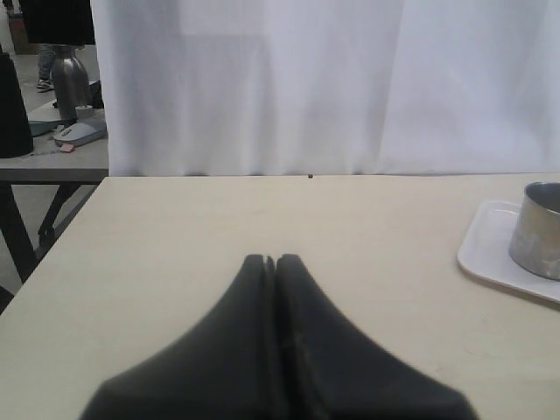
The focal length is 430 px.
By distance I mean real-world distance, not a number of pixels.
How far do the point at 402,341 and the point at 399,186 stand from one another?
317 mm

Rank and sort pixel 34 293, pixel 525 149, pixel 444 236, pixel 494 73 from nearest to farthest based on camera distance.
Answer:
pixel 34 293 → pixel 444 236 → pixel 494 73 → pixel 525 149

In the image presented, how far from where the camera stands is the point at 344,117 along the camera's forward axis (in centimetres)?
63.8

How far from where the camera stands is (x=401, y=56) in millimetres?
600

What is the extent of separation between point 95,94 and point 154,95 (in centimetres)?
47.7

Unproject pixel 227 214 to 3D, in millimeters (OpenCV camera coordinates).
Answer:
(-68, 32, 568)

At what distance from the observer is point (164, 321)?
391 mm

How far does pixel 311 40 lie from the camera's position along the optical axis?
0.585 meters

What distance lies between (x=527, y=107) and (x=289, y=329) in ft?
2.258

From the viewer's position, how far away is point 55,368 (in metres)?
0.343

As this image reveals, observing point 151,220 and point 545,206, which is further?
point 151,220

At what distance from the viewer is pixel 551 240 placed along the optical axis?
1.439 ft

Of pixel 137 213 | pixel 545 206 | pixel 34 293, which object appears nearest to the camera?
pixel 34 293

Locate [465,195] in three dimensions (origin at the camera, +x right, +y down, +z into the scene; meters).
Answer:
(0.270, 0.008, 0.627)

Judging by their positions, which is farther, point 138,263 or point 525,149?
point 525,149

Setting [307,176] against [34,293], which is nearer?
[34,293]

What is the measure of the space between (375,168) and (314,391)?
646 millimetres

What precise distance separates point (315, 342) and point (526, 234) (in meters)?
0.469

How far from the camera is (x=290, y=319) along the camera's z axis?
8.3 centimetres

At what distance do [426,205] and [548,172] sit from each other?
0.254 m

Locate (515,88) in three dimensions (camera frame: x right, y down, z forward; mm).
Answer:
(344, -147, 631)

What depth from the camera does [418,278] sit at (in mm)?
453

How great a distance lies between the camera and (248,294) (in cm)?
9.1
